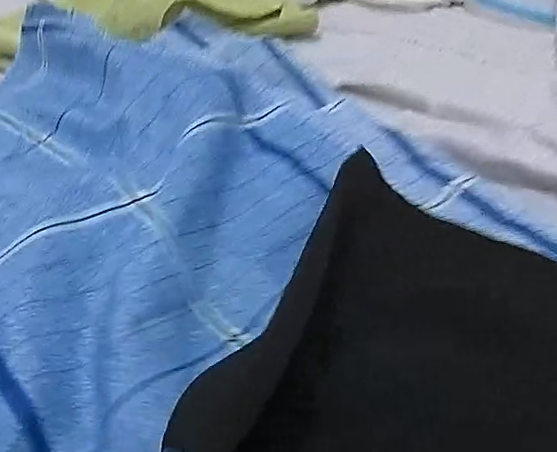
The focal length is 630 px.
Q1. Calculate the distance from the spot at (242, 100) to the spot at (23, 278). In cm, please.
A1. About 17.3 centimetres.

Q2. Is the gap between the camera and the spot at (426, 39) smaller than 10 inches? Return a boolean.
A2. False

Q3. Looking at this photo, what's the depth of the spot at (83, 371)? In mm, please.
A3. Roughly 235 millimetres.

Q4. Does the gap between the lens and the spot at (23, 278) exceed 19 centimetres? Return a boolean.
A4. True

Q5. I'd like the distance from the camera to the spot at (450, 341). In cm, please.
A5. 24.5 centimetres, roughly.

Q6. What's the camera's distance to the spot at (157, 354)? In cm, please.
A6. The camera is 24.3 centimetres from the spot at (157, 354).

